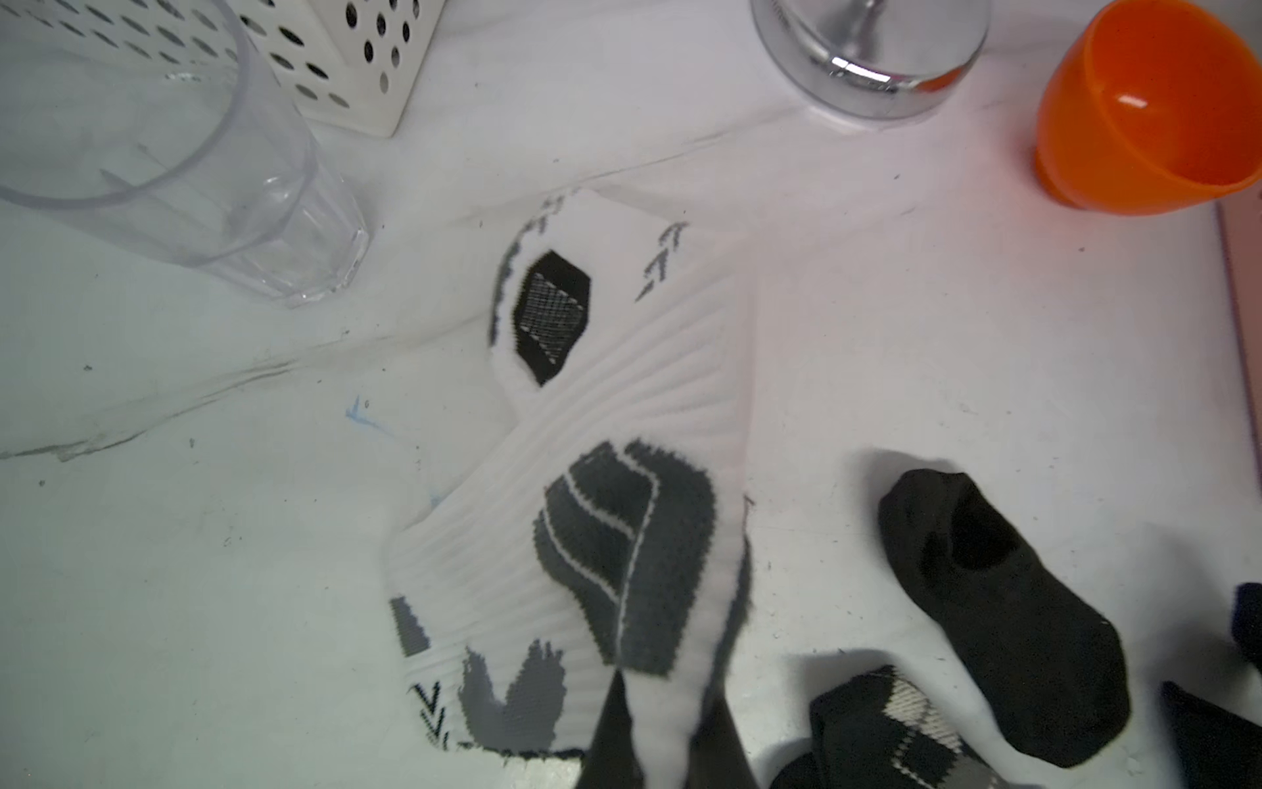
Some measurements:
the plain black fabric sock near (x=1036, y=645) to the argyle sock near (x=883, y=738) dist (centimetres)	9.0
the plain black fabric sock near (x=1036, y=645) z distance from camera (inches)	8.2
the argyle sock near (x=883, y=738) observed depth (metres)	0.187
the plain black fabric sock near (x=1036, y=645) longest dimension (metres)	0.150
